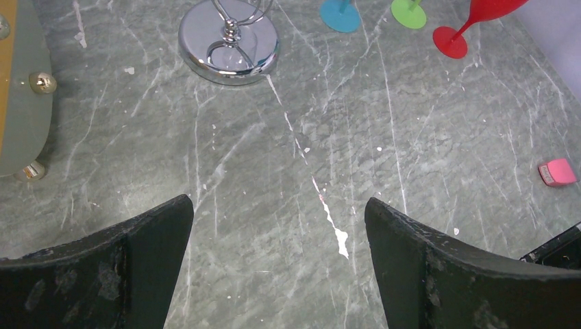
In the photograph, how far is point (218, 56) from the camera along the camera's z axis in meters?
0.41

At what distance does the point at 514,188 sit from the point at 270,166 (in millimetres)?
396

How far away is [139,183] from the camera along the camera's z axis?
345mm

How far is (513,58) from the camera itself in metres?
0.59

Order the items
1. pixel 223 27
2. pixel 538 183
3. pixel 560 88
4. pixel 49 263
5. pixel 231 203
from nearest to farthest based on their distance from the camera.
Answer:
pixel 49 263 → pixel 231 203 → pixel 223 27 → pixel 538 183 → pixel 560 88

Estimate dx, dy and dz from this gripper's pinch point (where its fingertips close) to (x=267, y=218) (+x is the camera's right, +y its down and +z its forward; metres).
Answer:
(-0.021, 0.047, 0.216)

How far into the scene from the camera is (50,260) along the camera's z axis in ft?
0.22

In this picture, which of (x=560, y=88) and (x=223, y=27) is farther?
(x=560, y=88)

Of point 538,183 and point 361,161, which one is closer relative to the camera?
point 361,161

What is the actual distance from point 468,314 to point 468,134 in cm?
50.4

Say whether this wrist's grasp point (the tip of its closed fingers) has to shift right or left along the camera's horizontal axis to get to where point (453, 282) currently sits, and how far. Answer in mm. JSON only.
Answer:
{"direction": "right", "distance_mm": 44}

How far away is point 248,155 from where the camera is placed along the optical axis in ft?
1.27

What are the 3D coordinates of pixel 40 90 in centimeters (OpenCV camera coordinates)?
(-25.5, -7.7, 29.9)

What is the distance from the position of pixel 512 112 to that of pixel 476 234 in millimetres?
261

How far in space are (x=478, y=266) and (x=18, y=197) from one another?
414 millimetres

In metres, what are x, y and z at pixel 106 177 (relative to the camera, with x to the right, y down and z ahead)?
(-0.212, 0.012, 0.339)

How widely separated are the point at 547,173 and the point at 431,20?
343 mm

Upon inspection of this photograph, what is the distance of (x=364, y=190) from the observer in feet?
1.34

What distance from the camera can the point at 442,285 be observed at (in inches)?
2.89

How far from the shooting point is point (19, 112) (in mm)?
269

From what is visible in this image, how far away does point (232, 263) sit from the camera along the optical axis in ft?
1.11

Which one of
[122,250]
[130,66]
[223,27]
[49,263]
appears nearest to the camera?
[49,263]

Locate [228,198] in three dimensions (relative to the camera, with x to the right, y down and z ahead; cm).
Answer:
(-7.5, 3.9, 36.3)

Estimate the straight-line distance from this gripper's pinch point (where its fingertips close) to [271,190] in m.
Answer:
0.23

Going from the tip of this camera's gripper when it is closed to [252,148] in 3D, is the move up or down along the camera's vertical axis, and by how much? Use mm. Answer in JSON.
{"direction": "up", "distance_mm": 41}

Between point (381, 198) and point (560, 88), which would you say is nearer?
point (381, 198)
